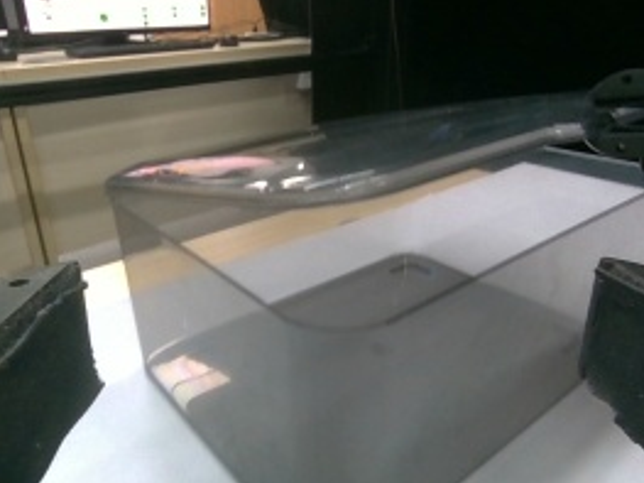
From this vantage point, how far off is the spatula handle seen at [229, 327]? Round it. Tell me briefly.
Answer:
The camera can't see the spatula handle from here.
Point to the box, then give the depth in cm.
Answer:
[375, 368], 15 cm
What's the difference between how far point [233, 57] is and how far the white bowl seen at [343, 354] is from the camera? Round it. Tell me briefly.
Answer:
This image doesn't seem to have a white bowl in it.
